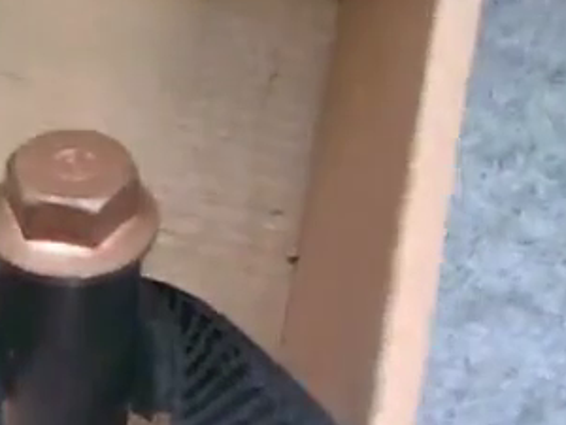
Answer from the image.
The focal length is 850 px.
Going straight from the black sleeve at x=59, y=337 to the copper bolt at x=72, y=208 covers 0.02 meters.
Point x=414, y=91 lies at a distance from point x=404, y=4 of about 0.02 meters.
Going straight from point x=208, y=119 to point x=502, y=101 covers 0.06 meters.
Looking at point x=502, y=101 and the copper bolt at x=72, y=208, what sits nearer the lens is the copper bolt at x=72, y=208.
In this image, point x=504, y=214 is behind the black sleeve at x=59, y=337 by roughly 0.07 meters.
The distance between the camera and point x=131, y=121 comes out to 0.17 meters.
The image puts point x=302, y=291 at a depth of 0.16 meters.
